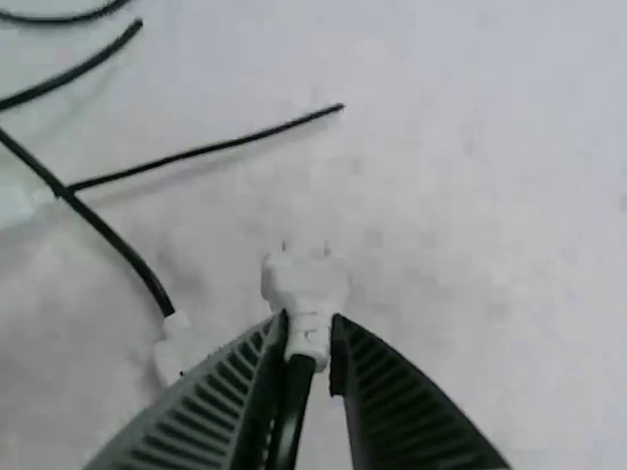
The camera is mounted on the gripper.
[request] Which is nearer to us in this shot, the white two-prong plug at (302, 284) or the point at (86, 84)?
[reply] The white two-prong plug at (302, 284)
[request] Which is nearer to us in this shot, the point at (284, 289) or the point at (102, 228)?
[reply] The point at (284, 289)
[request] Can you tell how far the point at (130, 53) is from the camera? In mm, please.
[reply] Around 228mm
[request] Depth estimate for the point at (447, 193), please. In mm, please.
[reply] Around 239mm
[request] please estimate depth for the point at (41, 150)
In mm, please.
[reply] Around 221mm
[request] I want to know how far the point at (424, 345) is from the camera. In mm, please.
[reply] Around 230mm
[request] Distance, the point at (86, 84) to the white two-prong plug at (302, 284)? In mm, please.
[reply] Around 152mm
[request] Can you measure the point at (102, 228) to the point at (41, 150)? In mm, please.
[reply] Around 43mm
